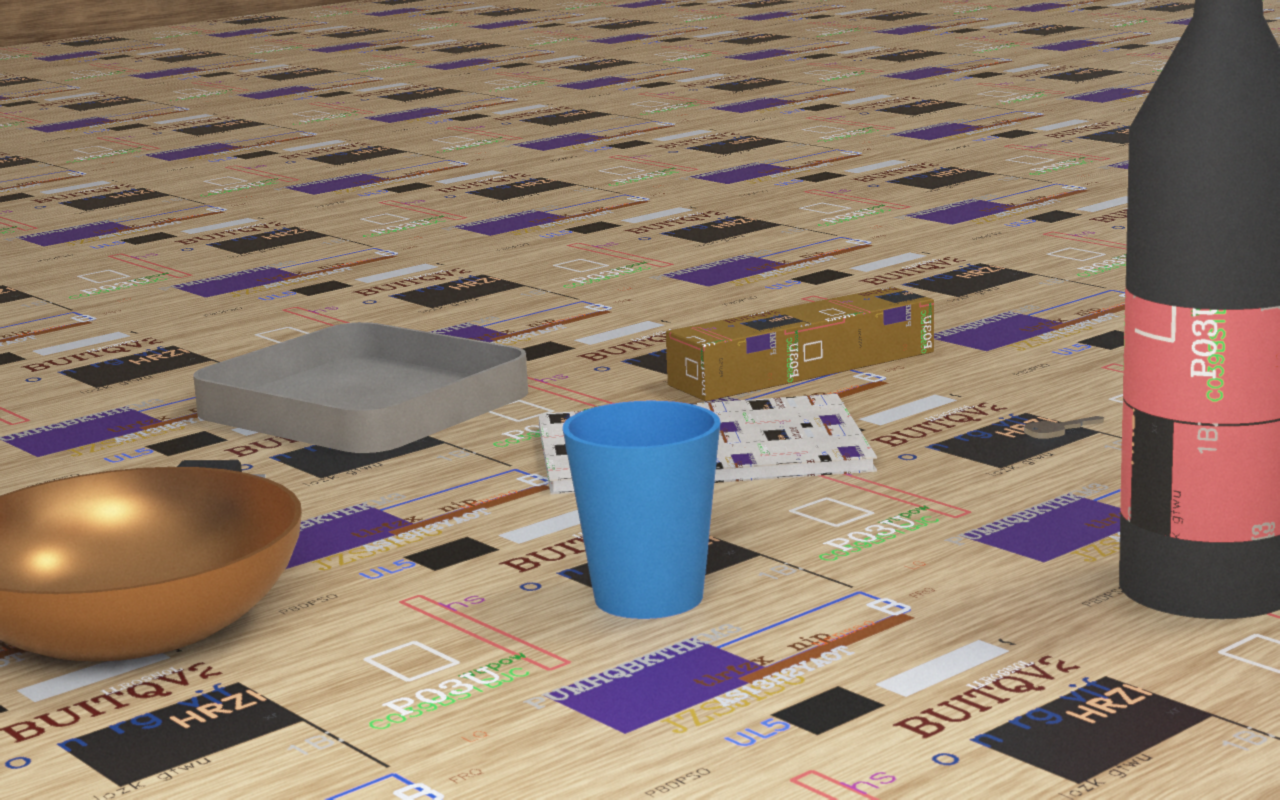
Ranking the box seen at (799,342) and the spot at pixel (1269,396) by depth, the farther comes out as the box seen at (799,342).
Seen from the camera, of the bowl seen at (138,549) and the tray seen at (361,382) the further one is the tray.
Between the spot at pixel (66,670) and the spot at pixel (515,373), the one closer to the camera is the spot at pixel (66,670).
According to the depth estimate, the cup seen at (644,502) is 1081 mm from the camera.
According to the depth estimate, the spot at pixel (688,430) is 1135 mm from the camera.
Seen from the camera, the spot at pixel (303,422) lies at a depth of 1406 mm.
